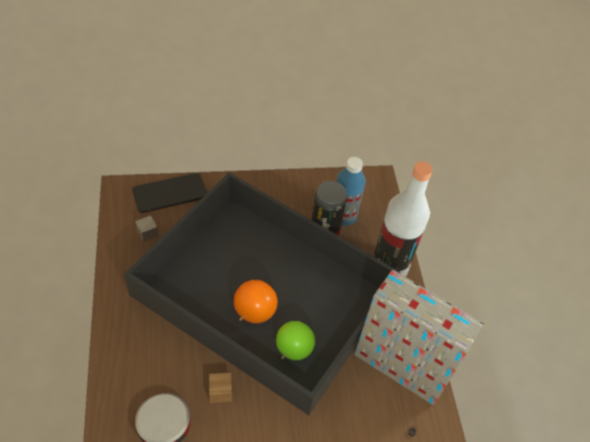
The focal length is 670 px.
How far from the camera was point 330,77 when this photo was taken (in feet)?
9.504

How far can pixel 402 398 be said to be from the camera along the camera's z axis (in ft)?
3.837

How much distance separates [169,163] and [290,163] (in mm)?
458

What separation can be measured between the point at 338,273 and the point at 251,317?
8.46 inches

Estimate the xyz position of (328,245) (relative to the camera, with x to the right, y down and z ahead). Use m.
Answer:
(0.066, 0.048, 1.304)

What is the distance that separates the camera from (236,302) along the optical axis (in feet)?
3.926

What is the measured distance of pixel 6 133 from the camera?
8.420 feet

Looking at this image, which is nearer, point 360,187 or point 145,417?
point 145,417

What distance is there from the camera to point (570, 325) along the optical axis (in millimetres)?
2241

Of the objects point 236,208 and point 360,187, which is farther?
point 236,208

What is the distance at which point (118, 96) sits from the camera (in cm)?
273.0

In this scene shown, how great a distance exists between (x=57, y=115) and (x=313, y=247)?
1679 mm

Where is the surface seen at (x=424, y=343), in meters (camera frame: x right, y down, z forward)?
(0.205, 0.195, 1.048)

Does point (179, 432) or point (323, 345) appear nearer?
point (179, 432)

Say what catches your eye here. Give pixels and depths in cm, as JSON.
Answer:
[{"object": "block", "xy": [220, 387], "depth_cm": 112.2}, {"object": "box", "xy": [416, 336], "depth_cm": 104.8}, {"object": "can", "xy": [163, 419], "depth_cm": 108.6}, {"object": "bottle", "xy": [352, 188], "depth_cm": 129.2}]

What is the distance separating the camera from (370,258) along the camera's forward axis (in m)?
1.252

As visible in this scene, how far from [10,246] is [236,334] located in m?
1.353

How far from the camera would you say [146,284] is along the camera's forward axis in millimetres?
1185
